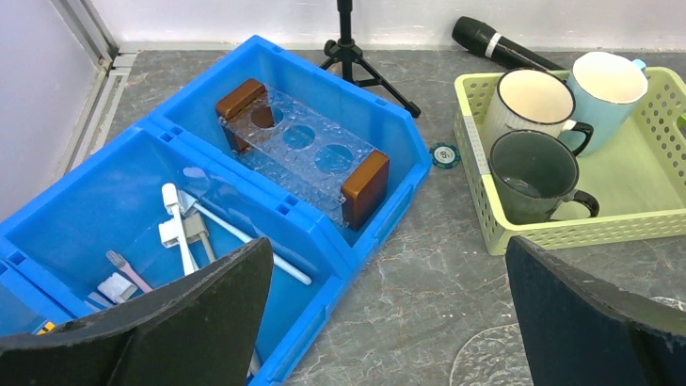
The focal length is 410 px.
From the tips of the fingers, how far is it to the pink toothbrush?

0.373 metres.

From the tips of the fingers, how far is it to the blue parts bin at pixel [98, 214]?

0.351 metres.

